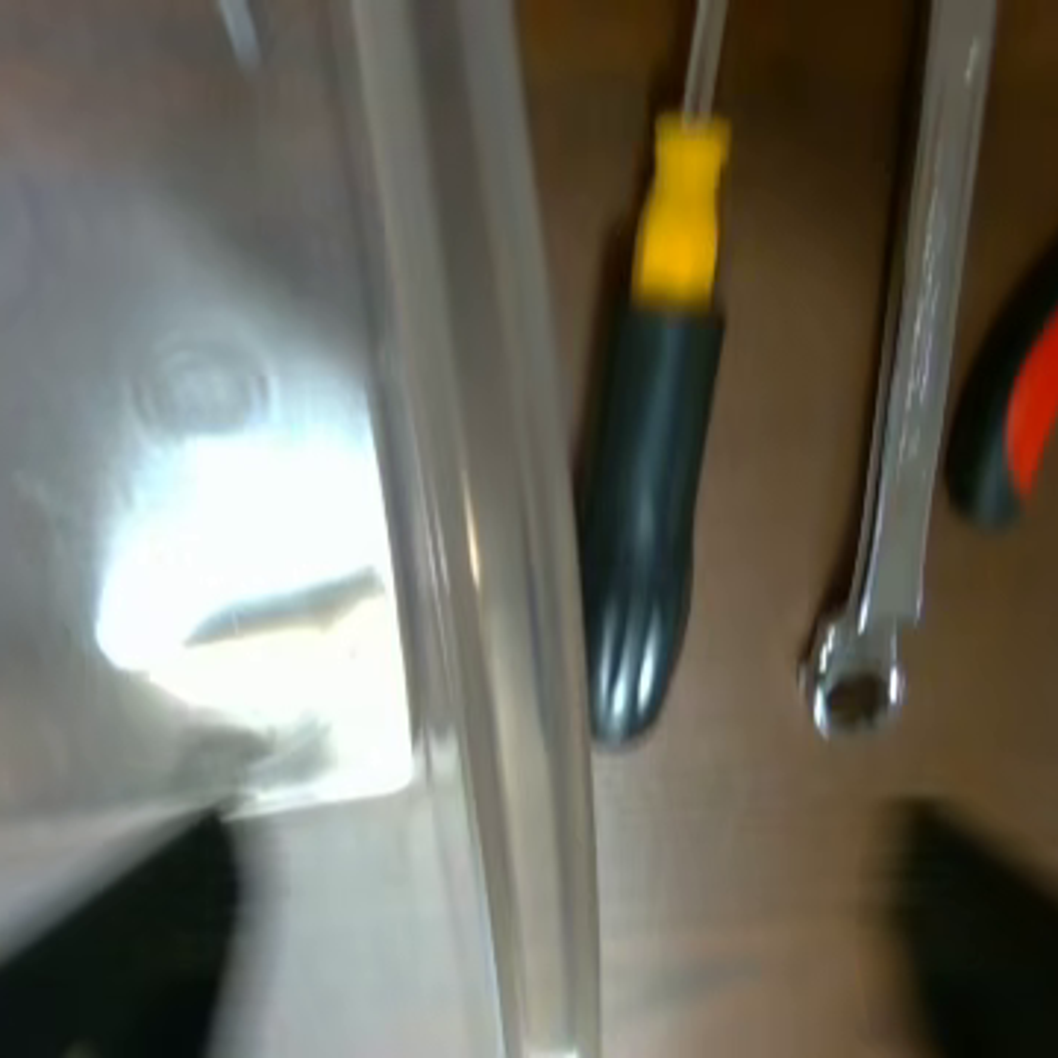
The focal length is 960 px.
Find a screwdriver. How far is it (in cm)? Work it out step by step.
Location: (668, 327)
Endpoints: (604, 365), (712, 379)
Size in pixels = sqrt((712 - 604)^2 + (379 - 365)^2) = 109 px
Real size ≈ 1.6 cm
Distance = focal length * real size / size in pixels = 960 * 1.6 / 109 = 14.1 cm
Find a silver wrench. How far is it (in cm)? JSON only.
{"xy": [850, 671], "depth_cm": 18.0}
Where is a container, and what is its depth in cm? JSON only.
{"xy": [107, 512], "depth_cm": 14.9}
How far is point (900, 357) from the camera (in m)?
0.155
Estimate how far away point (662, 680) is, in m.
0.159
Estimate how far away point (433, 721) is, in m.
0.175
